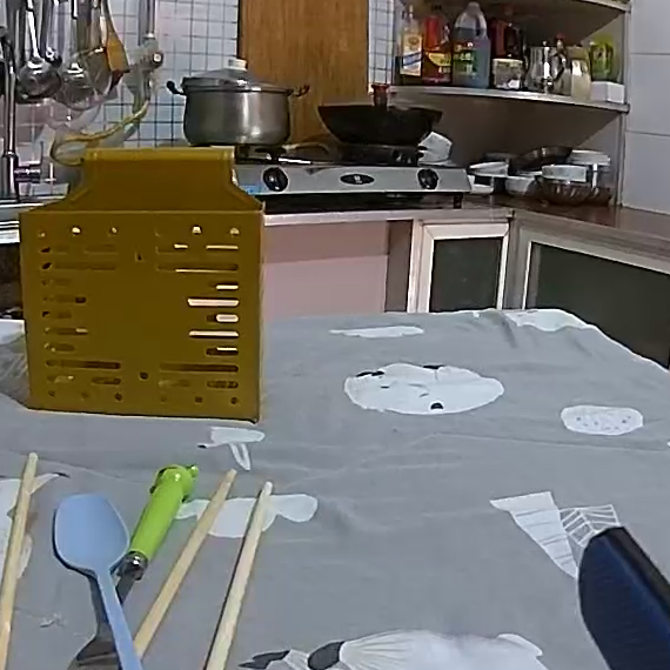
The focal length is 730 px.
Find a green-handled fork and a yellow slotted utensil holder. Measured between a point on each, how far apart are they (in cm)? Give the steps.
Green-handled fork: at (156, 514), depth ≈ 32.0 cm
Yellow slotted utensil holder: at (145, 302), depth ≈ 43.6 cm
Gap in the image plane ≈ 10.2 cm
Depth gap = 43.6 - 32.0 = 11.6 cm
Total distance = √(gap in the image plane² + depth gap²) = √(10.2² + 11.6²) = 15.4 cm
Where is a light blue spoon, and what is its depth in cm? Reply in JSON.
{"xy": [109, 596], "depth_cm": 25.7}
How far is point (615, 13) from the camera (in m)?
1.928
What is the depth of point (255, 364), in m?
0.446
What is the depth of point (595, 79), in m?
1.974
